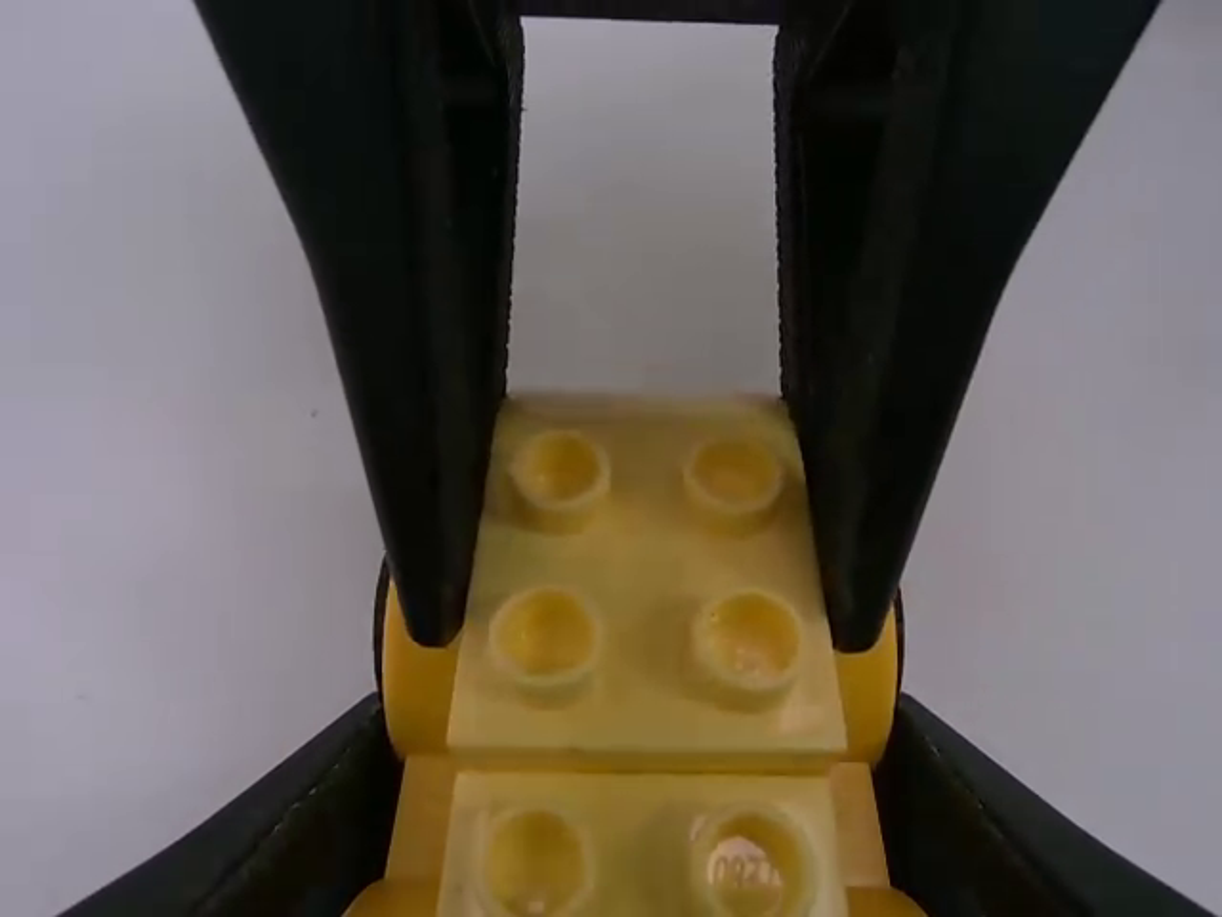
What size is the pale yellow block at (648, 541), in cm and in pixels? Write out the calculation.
Physical size ≈ 3.6 cm
Edge pixels: (646, 769), (650, 402)
Size in the image = √((650 - 646)² + (769 - 402)²) = 367 px
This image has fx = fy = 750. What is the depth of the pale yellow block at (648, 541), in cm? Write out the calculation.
Depth = focal length · physical size / size in the image = 750 · 3.6 / 367 = 7.4 cm
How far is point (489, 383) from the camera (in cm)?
7.8
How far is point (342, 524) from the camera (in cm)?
12.2
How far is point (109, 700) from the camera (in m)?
0.105
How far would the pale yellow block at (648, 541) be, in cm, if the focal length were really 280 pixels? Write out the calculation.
Depth = focal length · physical size / size in the image = 280 · 3.6 / 367 = 2.7 cm
